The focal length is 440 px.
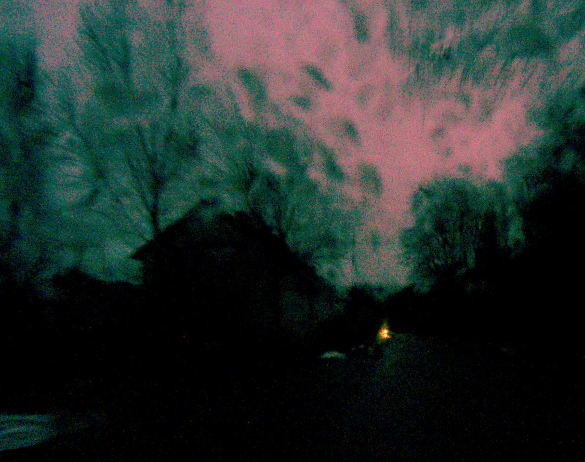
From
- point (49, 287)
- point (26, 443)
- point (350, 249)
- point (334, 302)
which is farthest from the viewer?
point (334, 302)

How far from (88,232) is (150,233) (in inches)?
107

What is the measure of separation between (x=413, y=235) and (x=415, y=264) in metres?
12.0

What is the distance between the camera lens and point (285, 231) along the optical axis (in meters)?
20.3

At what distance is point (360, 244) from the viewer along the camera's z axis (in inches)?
852

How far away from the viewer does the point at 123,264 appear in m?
28.2

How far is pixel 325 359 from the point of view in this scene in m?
21.7

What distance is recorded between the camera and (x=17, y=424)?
931 cm

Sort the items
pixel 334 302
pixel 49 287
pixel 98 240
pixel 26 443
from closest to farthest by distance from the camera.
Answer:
pixel 26 443, pixel 49 287, pixel 98 240, pixel 334 302

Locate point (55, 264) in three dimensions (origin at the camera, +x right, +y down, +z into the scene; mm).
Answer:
(-11405, 2054, 26344)

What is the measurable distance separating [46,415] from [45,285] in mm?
14421

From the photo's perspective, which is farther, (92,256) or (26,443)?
(92,256)

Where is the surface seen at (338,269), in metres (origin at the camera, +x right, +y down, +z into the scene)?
(2.52, 2.00, 24.22)

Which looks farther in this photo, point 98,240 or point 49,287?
point 98,240

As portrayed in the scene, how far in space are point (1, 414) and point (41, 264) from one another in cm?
1581

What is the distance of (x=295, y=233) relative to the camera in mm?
23577

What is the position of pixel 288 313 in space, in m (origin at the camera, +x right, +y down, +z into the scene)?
(-0.14, 5.57, 30.81)

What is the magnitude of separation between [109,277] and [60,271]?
4.21m

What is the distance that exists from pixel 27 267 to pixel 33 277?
1178 mm

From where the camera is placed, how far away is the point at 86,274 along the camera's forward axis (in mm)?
26707

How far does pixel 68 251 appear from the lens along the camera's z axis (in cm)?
2595

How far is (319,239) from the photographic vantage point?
69.3 ft
